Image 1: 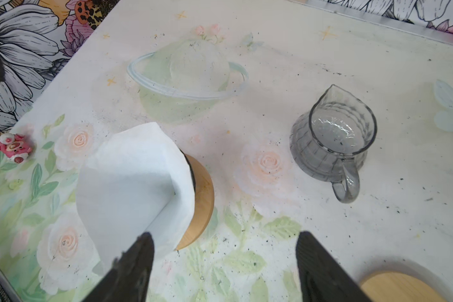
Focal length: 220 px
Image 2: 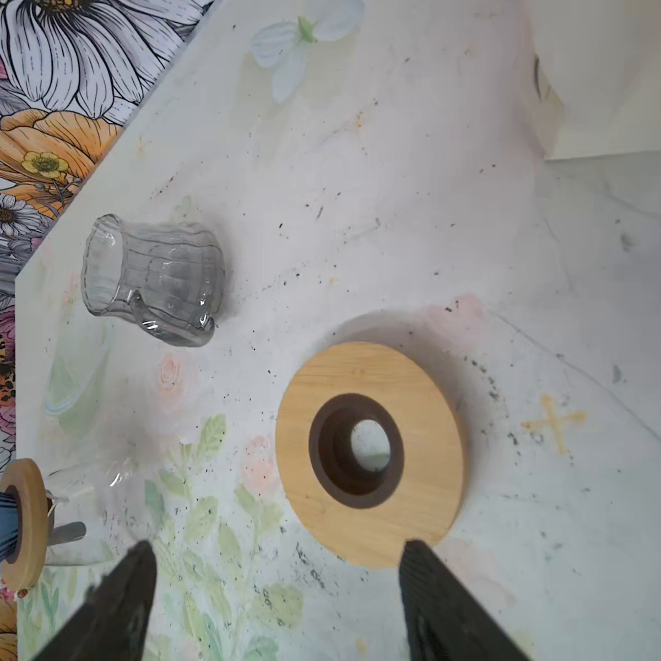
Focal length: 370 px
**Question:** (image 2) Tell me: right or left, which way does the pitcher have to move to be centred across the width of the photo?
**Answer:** Right

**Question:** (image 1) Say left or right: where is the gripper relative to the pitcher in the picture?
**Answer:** Left

